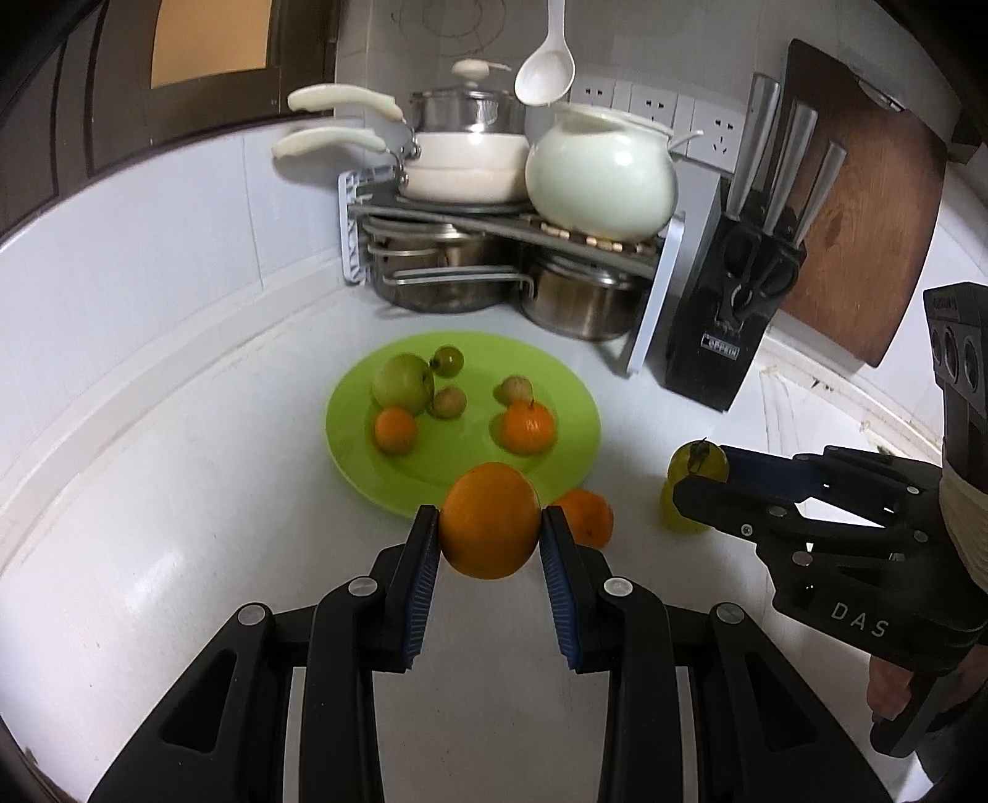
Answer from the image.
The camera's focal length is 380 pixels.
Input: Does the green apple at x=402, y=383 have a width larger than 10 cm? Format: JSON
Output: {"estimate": false}
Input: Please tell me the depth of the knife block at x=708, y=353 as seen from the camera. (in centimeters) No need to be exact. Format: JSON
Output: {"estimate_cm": 34}
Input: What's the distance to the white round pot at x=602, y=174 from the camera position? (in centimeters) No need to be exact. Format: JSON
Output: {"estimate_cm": 27}
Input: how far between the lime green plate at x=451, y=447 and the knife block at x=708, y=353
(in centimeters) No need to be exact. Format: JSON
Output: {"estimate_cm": 27}
